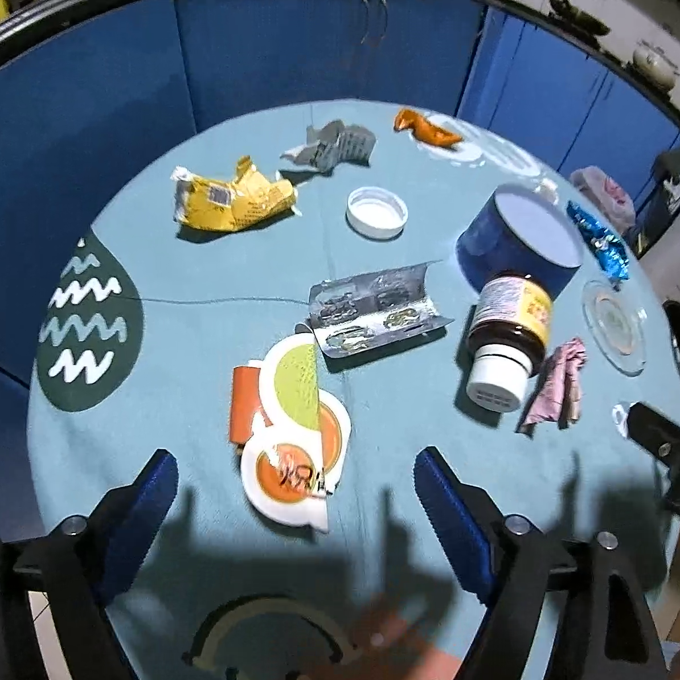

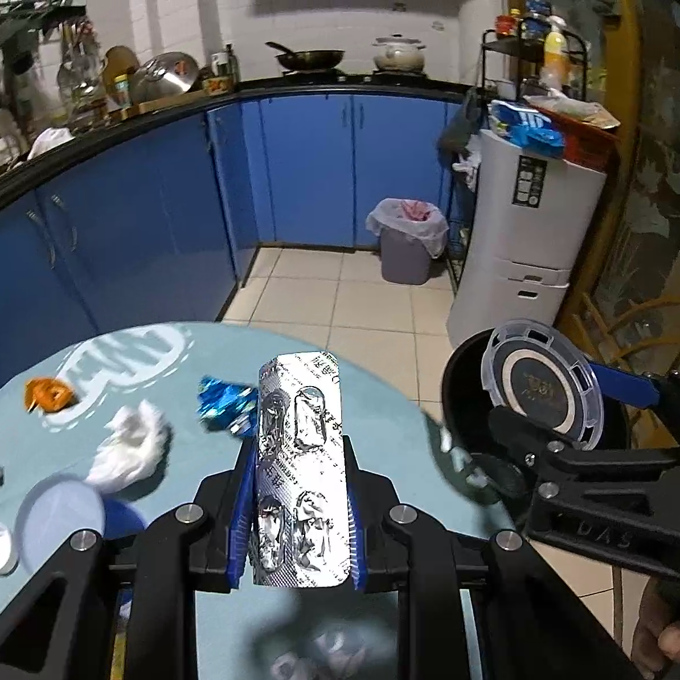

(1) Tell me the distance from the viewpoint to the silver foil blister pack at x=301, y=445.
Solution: 10.1cm.
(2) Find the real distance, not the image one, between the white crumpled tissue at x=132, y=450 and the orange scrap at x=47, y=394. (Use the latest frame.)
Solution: 13.6cm.
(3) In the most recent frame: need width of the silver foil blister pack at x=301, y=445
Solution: 2.6cm.
